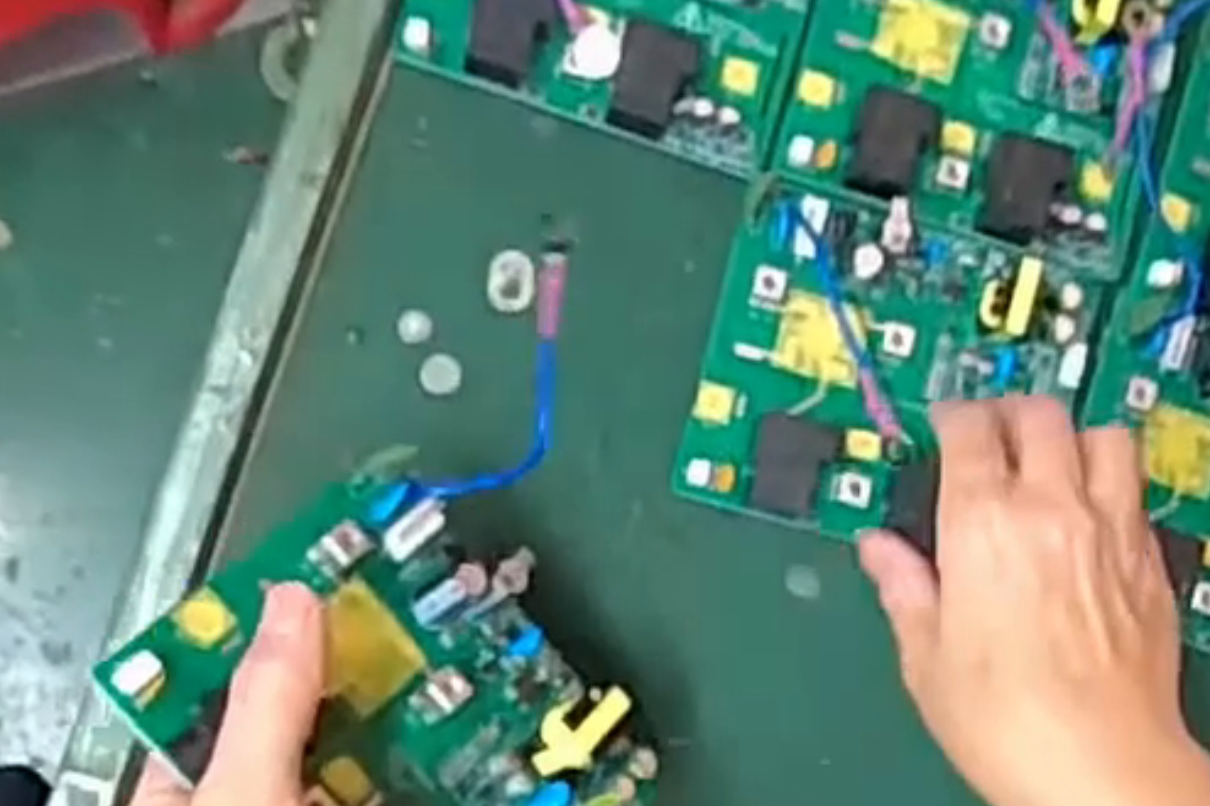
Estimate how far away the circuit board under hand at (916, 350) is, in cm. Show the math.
Edges: (717, 301), (1083, 395)
True size ≈ 13.0 cm
Size in pixels = √((1083 - 717)² + (395 - 301)²) = 378 px
Focal length ≈ 1560 px
Depth = focal length × true size / size in pixels = 1560 × 13.0 / 378 = 53.7 cm
